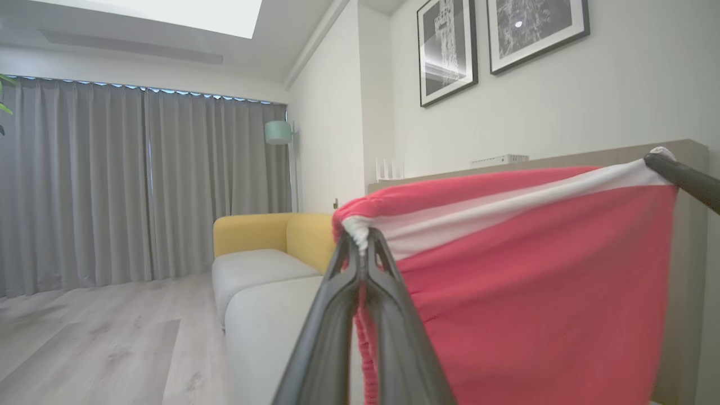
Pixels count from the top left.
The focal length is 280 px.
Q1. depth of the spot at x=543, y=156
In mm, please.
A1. 1174mm.

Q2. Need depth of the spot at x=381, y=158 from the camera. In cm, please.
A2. Depth: 198.4cm.

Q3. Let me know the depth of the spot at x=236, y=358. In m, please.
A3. 0.882m.

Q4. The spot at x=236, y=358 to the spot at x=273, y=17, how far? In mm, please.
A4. About 2664mm, straight-line.

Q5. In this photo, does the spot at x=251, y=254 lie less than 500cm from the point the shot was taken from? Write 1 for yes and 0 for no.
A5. 1

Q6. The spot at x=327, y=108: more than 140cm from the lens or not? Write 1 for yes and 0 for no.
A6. 1

